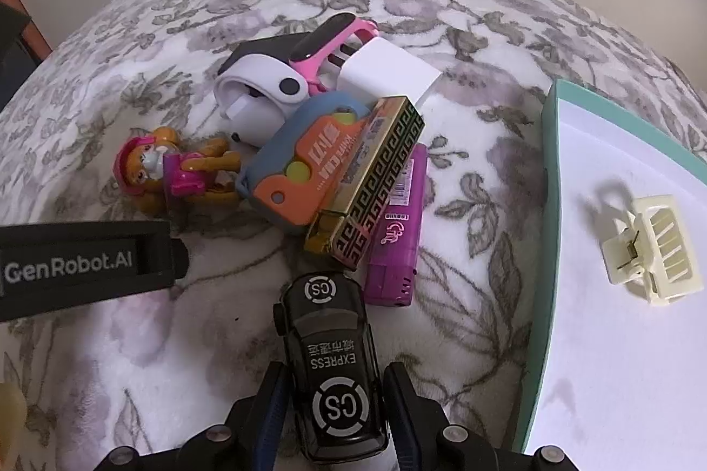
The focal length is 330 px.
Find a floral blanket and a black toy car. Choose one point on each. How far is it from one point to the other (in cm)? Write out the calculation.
Floral blanket: at (147, 370), depth ≈ 13.6 cm
Black toy car: at (321, 321), depth ≈ 11.4 cm
Gap across the image ≈ 8.8 cm
Depth gap = 13.6 − 11.4 = 2.2 cm
Distance = √(gap across the image² + depth gap²) = √(8.8² + 2.2²) = 9.1 cm
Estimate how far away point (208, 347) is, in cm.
13.6
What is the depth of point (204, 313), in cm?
14.1
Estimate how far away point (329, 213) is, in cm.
12.5
